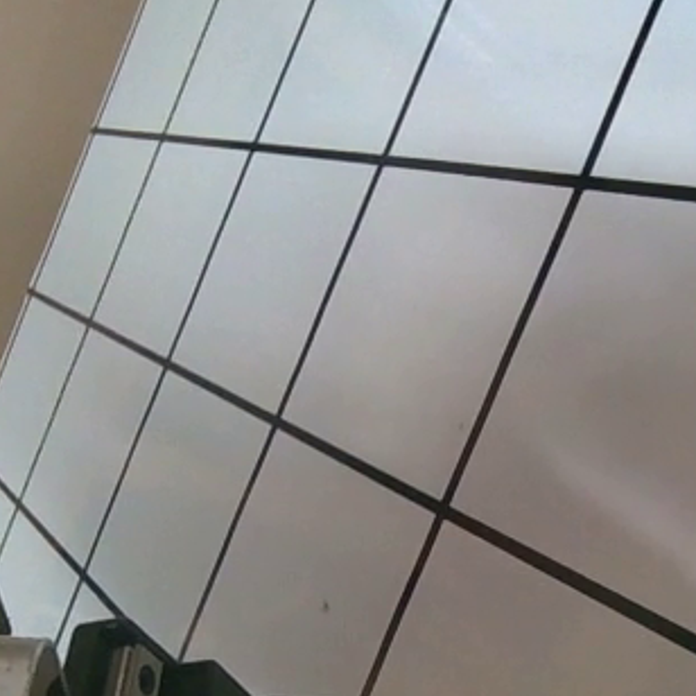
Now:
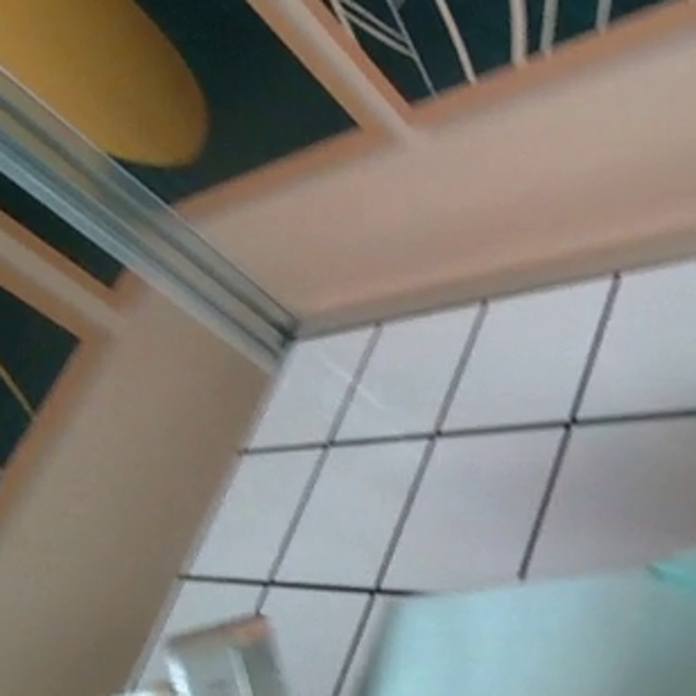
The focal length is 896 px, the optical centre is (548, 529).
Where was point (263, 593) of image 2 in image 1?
[158, 150]
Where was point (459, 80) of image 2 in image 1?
out of view
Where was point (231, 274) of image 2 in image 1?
out of view
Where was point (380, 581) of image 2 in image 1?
[262, 135]
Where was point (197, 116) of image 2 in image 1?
out of view
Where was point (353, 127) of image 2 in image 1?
out of view
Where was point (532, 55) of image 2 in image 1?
out of view
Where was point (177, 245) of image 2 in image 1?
out of view
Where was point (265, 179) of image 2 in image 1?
out of view
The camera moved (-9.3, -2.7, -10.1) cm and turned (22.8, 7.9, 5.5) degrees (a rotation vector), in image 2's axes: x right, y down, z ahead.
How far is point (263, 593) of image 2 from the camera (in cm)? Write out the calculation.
In image 1: (158, 150)
Lens distortion: small
Corrected for the turn = (158, 150) rotated by (-22.8, -7.9, -5.5) degrees = (19, 558)
Parallax in x = 19 − 263 = -244 px
Pixels from centre = 19 − 548 = -529 px
Depth = (focal length × move right − pixels from centre × move ahead) ÷ parallax = (896 × (-9.3) − (-529) × (-10.1)) ÷ (-244) = (-8332.8 − 5342.9) ÷ (-244) = -13675.7 ÷ (-244) = 56.0 cm
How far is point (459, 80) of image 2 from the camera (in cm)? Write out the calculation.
In image 1: out of view, so can't triangulate
Depth ≈ 46.0 cm
